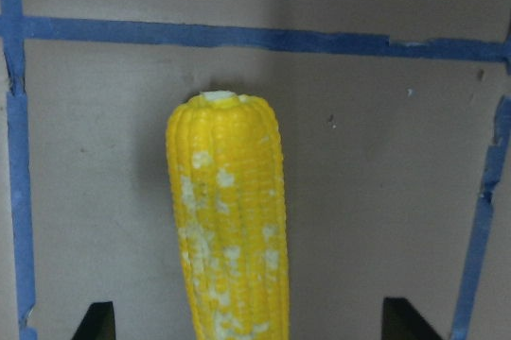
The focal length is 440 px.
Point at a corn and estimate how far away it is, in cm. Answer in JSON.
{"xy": [223, 149], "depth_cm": 17.1}
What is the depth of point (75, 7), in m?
0.20
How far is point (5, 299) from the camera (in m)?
0.23
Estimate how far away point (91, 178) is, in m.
0.22
